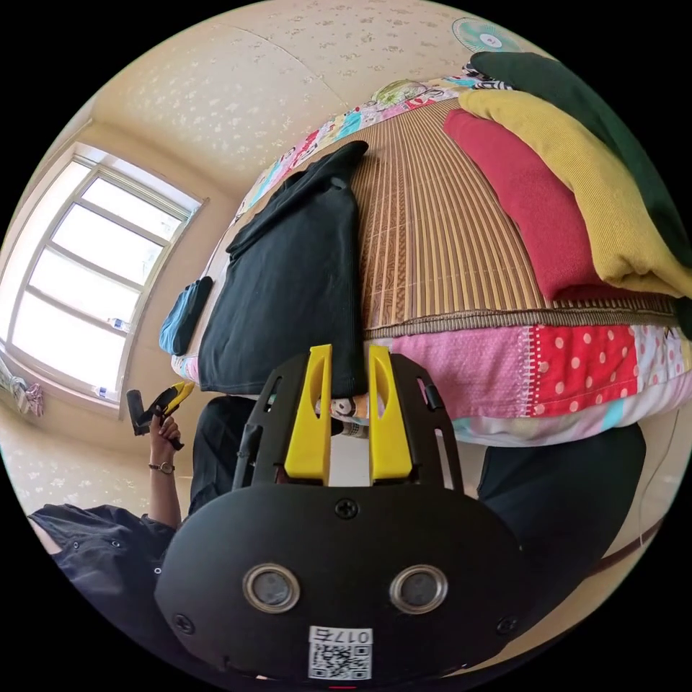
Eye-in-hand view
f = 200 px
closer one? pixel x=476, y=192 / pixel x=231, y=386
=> pixel x=476, y=192
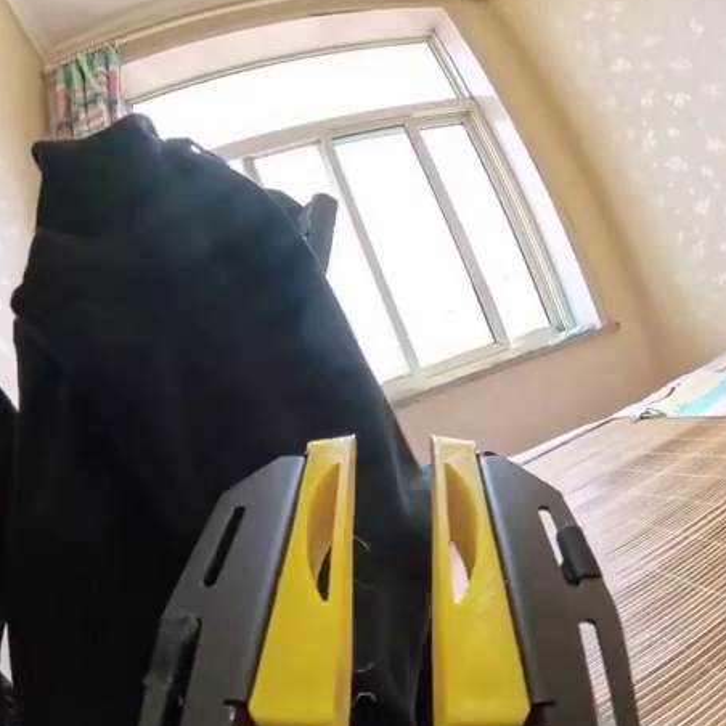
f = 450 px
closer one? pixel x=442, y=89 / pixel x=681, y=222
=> pixel x=681, y=222
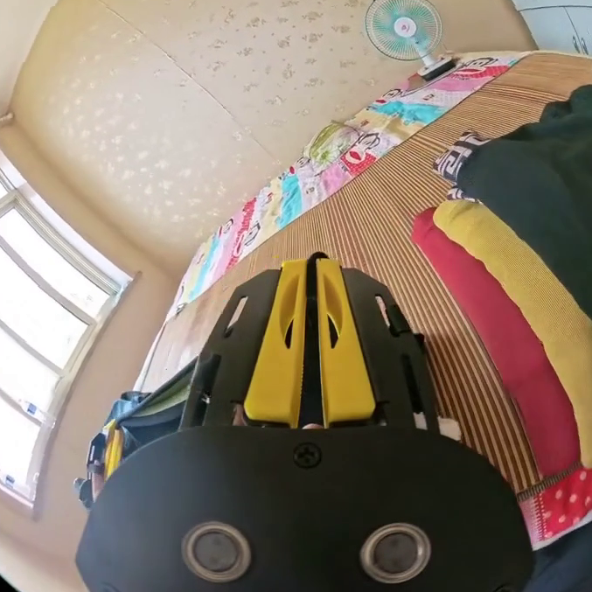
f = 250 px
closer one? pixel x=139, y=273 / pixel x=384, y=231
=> pixel x=384, y=231
